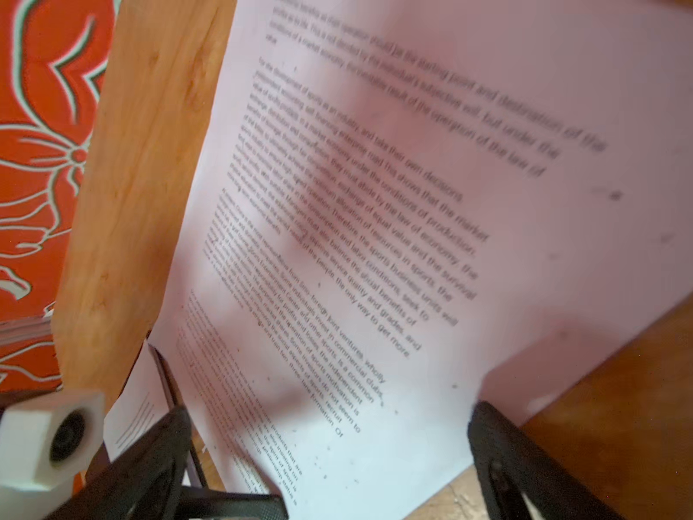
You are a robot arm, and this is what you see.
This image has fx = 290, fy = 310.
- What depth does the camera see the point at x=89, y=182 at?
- It's roughly 35.5 centimeters from the lens.
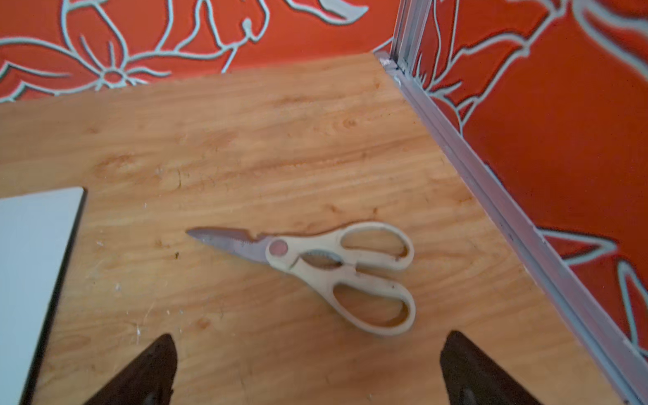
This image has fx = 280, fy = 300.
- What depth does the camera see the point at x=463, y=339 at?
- It's roughly 9.0 centimeters from the lens.
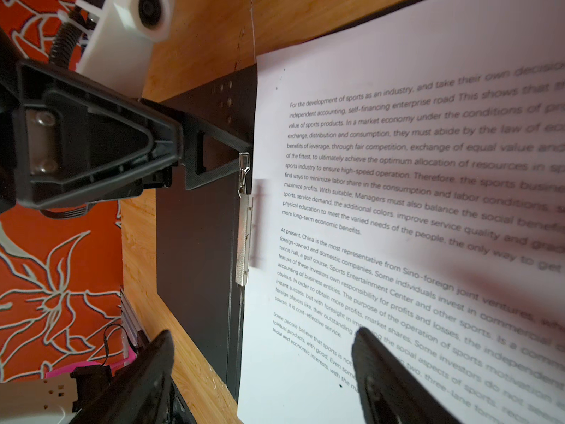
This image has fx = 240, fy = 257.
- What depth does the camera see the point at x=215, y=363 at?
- It's roughly 27.9 centimeters from the lens.
